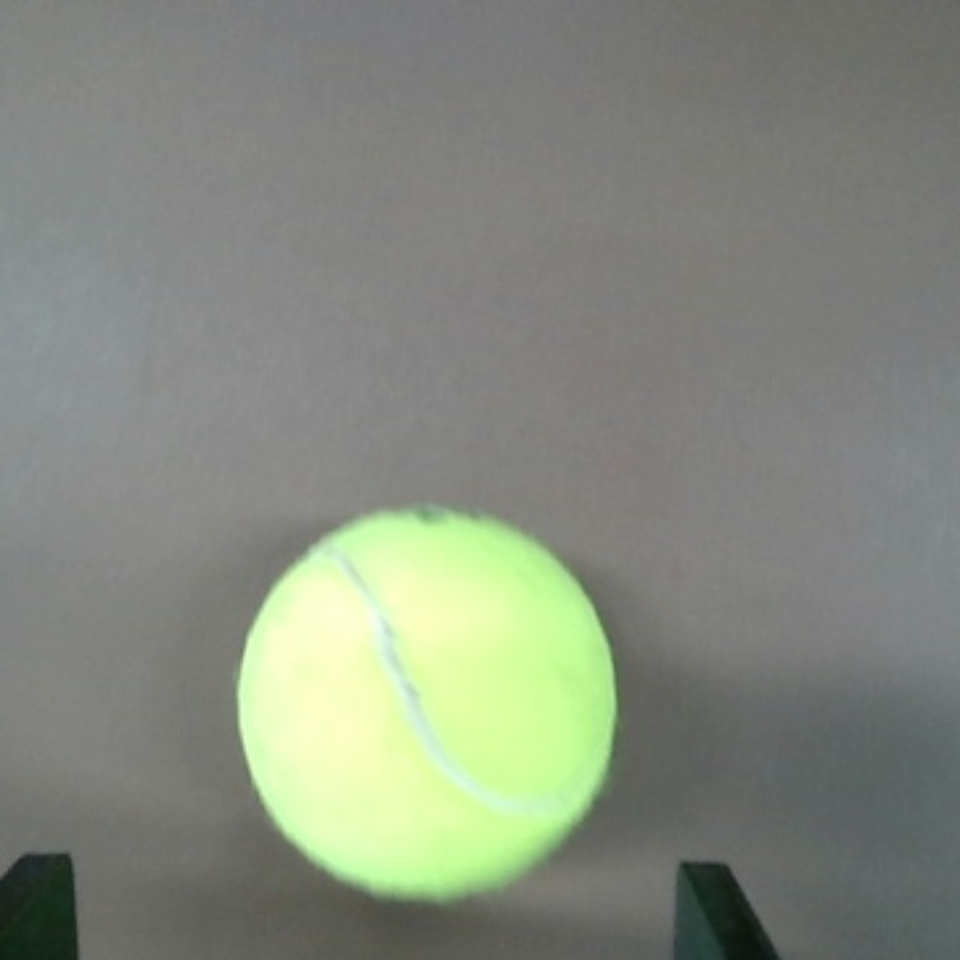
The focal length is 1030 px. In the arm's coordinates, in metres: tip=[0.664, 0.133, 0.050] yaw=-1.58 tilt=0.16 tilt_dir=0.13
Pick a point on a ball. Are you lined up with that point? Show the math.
Ball: at (427, 704)
Going straight down, the gripper lands at: (388, 867)
Error right in the image ≈ 0.007 m
Error up in the image ≈ 0.028 m
Image right, in the arm's axes = (cos(yaw), sin(yaw)) = (cos(-1.58), sin(-1.58)) = (-0.009, -1.000)
Image up, in the arm's axes = (-sin(yaw), cos(yaw)) = (1.000, -0.009)
Move = error right × image right + error up × image up = 0.007 × (-0.009, -1.000) + 0.028 × (1.000, -0.009) = (0.028, -0.007) m
Target = tip + move = (0.664, 0.133) + (0.028, -0.007) = (0.692, 0.126) m
Length of the move = √(0.028² + (-0.007)²) = 0.029 m
Lined up (within 0.02 m)? 0.029 ≥ 0.02, so no
